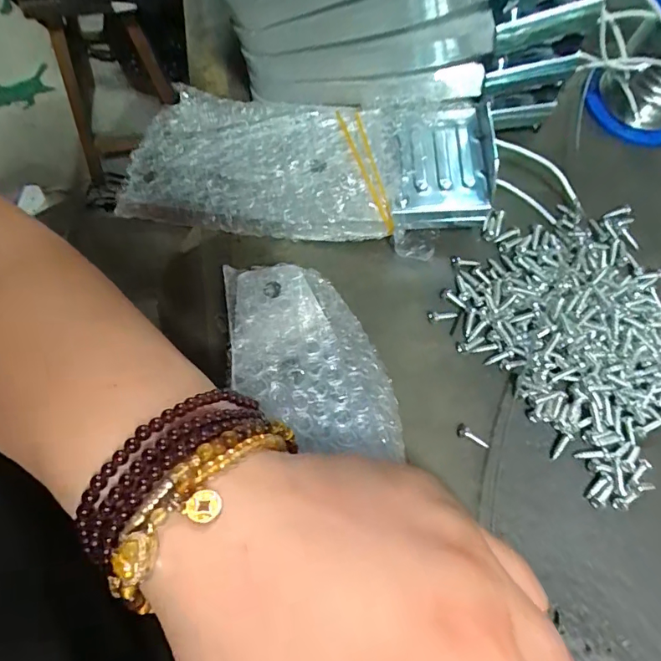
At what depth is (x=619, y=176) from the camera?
26.4 centimetres

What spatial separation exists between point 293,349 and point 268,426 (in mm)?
53

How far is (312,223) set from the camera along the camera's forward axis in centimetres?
22.1

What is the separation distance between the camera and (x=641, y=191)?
26.2cm

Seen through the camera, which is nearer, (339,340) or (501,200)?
(339,340)

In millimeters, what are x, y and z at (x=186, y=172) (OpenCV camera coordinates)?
(-71, -78, 233)

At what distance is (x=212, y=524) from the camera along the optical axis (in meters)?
0.116

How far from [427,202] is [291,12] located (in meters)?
0.107

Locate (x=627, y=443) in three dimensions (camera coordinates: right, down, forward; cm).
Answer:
(13.2, 5.0, 21.0)

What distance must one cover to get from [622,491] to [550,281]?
0.099m

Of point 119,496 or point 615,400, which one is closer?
point 119,496

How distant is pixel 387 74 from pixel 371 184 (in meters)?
0.060

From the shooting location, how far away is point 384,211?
0.222m

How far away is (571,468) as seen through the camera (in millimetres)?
207

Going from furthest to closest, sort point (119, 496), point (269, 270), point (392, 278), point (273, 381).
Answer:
point (392, 278)
point (269, 270)
point (273, 381)
point (119, 496)

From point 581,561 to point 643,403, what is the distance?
0.076m

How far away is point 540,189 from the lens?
25.3cm

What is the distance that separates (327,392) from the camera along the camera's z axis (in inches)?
7.52

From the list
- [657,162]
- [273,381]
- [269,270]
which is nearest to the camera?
[273,381]

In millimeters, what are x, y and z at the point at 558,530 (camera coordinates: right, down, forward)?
(96, 84, 199)

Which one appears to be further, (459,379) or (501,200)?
(501,200)

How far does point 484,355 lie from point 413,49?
0.492 feet

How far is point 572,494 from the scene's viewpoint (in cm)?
20.4
